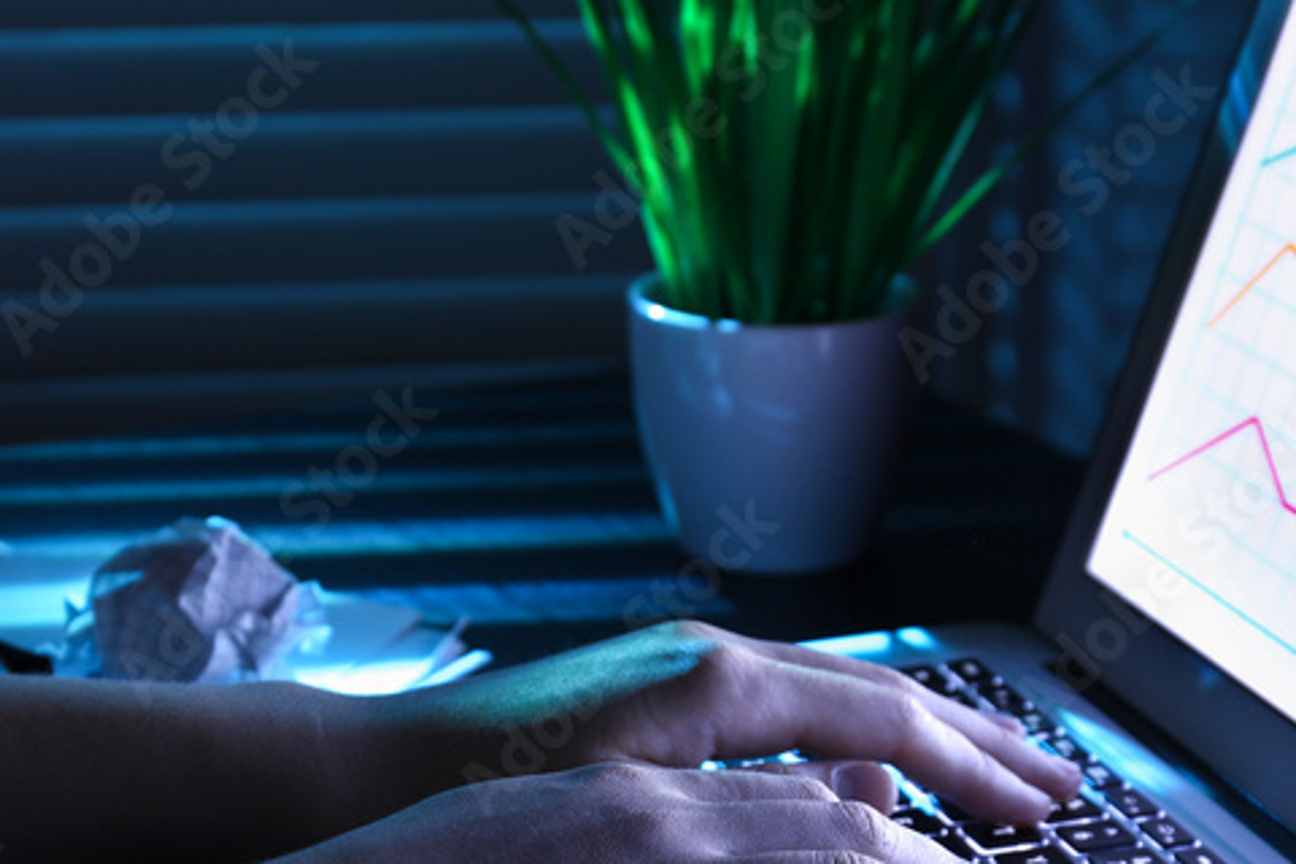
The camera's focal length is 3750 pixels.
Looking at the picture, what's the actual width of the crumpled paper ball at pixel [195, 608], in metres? 0.062 metres
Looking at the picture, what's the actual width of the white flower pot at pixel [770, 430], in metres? 0.105 metres
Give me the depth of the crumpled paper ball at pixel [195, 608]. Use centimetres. 103.7 centimetres
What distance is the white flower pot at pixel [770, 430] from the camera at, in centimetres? 114.1 centimetres
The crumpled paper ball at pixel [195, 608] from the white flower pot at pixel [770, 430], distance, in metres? 0.196 metres
